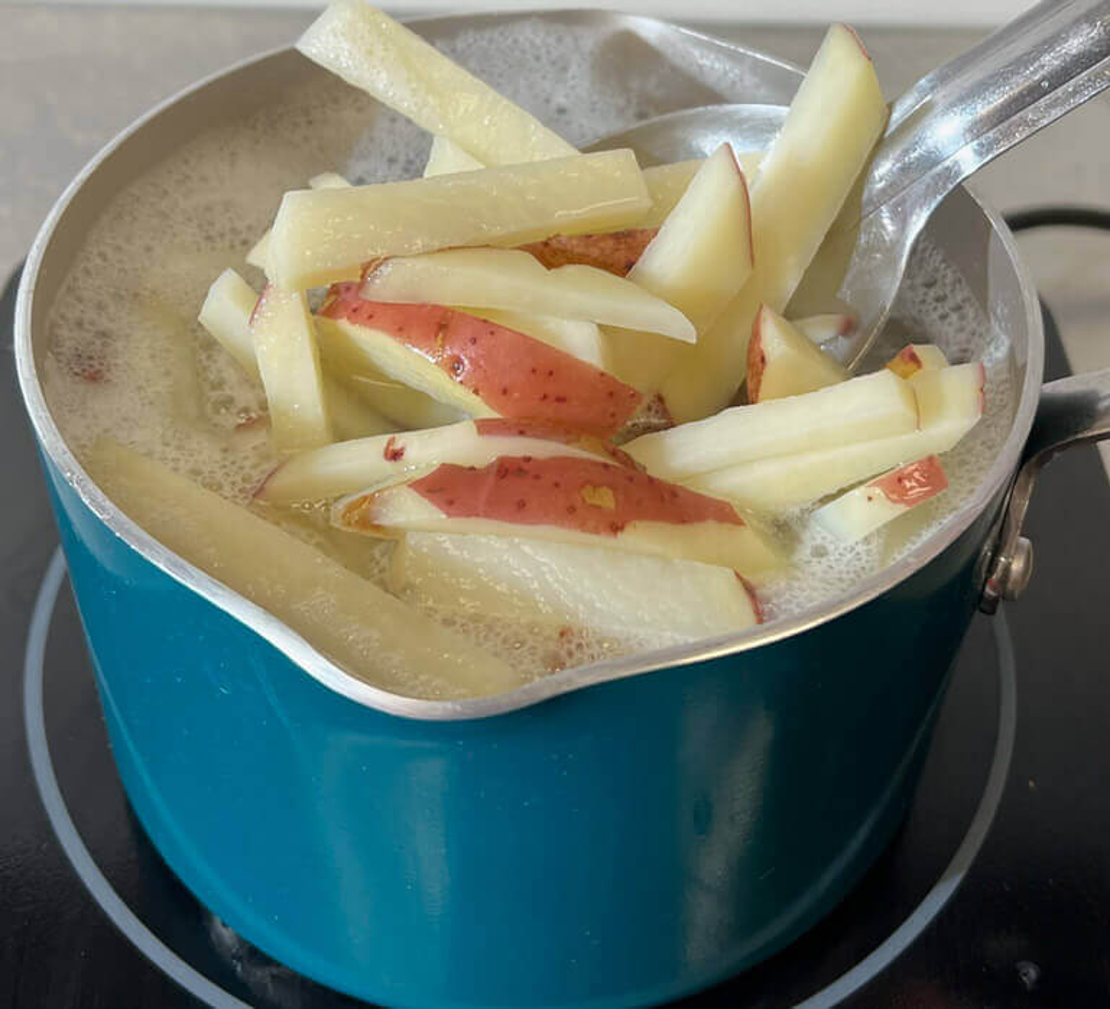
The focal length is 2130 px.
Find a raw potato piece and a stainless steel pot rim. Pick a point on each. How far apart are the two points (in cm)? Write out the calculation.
Raw potato piece: at (562, 512), depth ≈ 36.2 cm
Stainless steel pot rim: at (542, 684), depth ≈ 31.6 cm
Difference across the image ≈ 2.5 cm
Depth difference = 36.2 - 31.6 = 4.6 cm
Total distance = √(difference across the image² + depth difference²) = √(2.5² + 4.6²) = 5.2 cm
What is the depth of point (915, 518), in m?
0.39
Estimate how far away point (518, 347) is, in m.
0.38
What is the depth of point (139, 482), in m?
0.37
